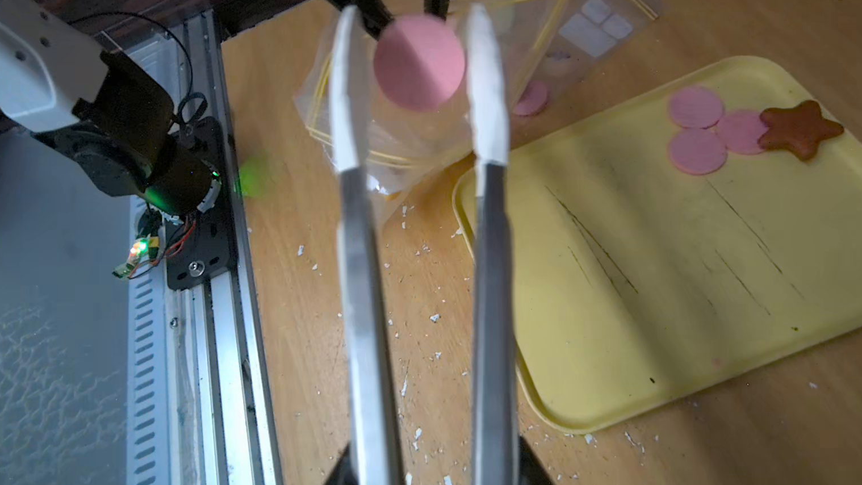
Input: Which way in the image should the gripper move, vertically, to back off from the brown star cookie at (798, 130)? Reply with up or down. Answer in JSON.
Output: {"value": "down"}
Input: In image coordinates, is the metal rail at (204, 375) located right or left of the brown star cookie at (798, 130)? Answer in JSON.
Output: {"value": "left"}
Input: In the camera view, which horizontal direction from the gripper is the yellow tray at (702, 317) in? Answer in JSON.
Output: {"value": "right"}
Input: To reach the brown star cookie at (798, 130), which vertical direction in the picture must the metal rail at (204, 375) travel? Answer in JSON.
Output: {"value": "up"}
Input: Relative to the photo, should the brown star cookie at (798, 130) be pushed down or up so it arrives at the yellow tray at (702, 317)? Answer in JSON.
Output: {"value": "down"}
